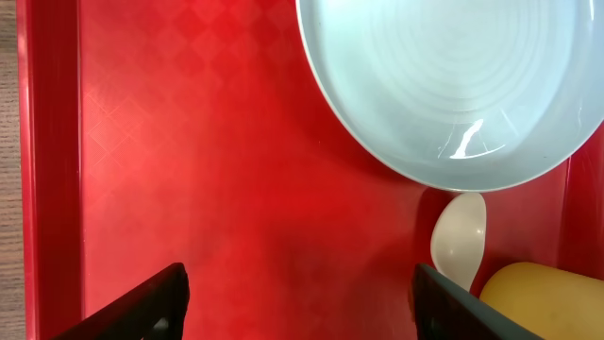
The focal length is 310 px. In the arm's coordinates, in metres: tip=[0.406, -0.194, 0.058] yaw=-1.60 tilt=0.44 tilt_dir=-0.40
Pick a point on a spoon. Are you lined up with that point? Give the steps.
Spoon: pixel (460, 229)
Going straight down, the gripper lands at: (279, 230)
Gap right in the picture ≈ 0.098 m
Gap up in the picture ≈ 0.000 m
Picture right, in the arm's axes = (cos(yaw), sin(yaw)) = (cos(-1.60), sin(-1.60)) = (-0.029, -1.000)
Picture up, in the arm's axes = (-sin(yaw), cos(yaw)) = (1.000, -0.029)
Move = gap right × picture right + gap up × picture up = 0.098 × (-0.029, -1.000) + 0.000 × (1.000, -0.029) = (-0.003, -0.098) m
Target = tip + move = (0.406, -0.194) + (-0.003, -0.098) = (0.403, -0.292) m
Length of the move = √((-0.003)² + (-0.098)²) = 0.098 m
Lined up (within 0.02 m)? 0.098 ≥ 0.02, so no
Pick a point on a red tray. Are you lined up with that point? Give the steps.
Red tray: pixel (198, 166)
Going straight down, the gripper lands at: (279, 230)
Gap right in the picture ≈ -0.040 m
Gap up in the picture ≈ 0.033 m
Picture right, in the arm's axes = (cos(yaw), sin(yaw)) = (cos(-1.60), sin(-1.60)) = (-0.029, -1.000)
Picture up, in the arm's axes = (-sin(yaw), cos(yaw)) = (1.000, -0.029)
Move = gap right × picture right + gap up × picture up = -0.040 × (-0.029, -1.000) + 0.033 × (1.000, -0.029) = (0.034, 0.039) m
Target = tip + move = (0.406, -0.194) + (0.034, 0.039) = (0.440, -0.155) m
Length of the move = √(0.034² + 0.039²) = 0.052 m
Lined up (within 0.02 m)? 0.052 ≥ 0.02, so no
